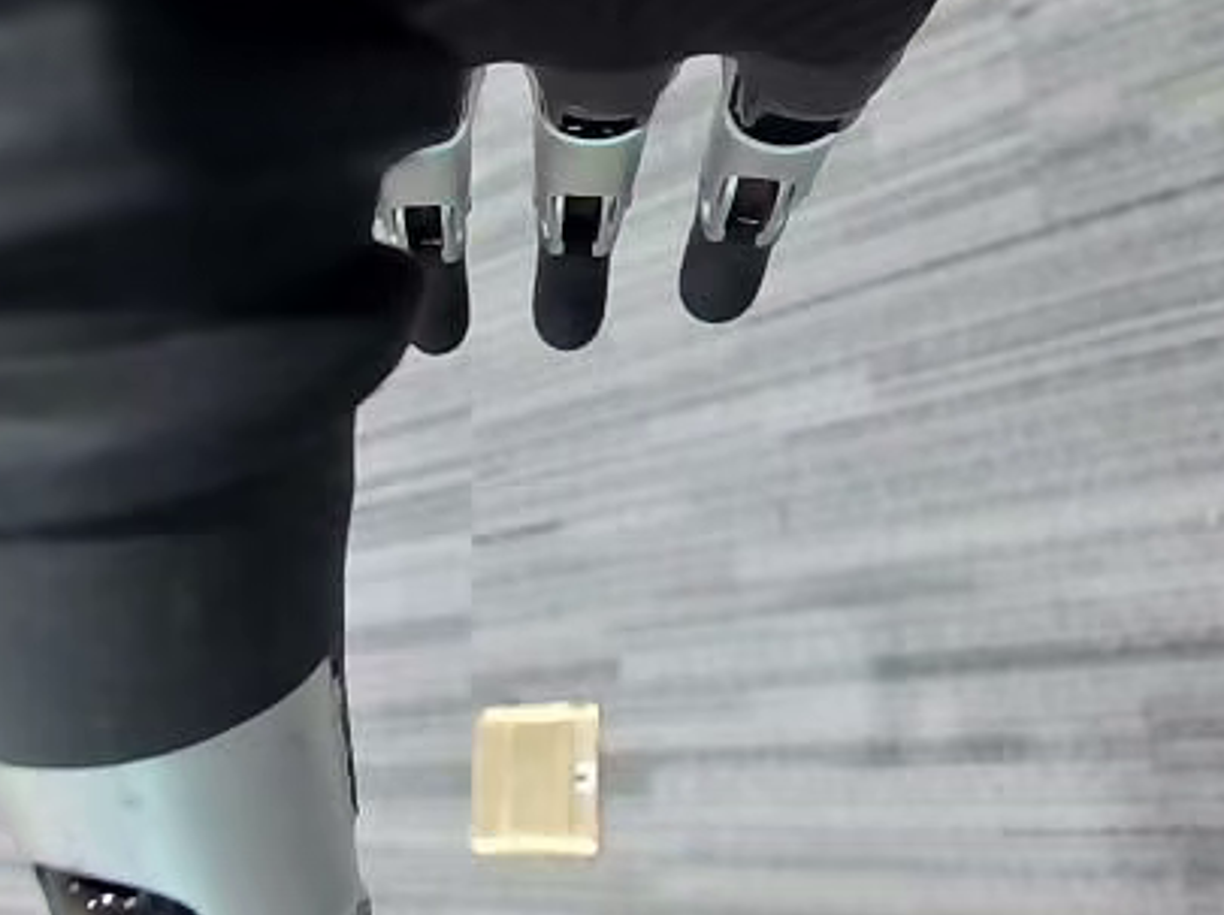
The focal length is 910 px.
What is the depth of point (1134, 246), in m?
0.587
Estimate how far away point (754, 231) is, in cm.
15.6
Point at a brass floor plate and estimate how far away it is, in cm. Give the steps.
Pixel: (536, 780)
Edges: (536, 705), (536, 856)
Size in the image = 856 - 705 = 151 px
Actual size ≈ 11.3 cm
Distance from the camera = focal length * actual size / size in the image = 910 * 11.3 / 151 = 68.1 cm
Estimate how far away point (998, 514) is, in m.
0.585
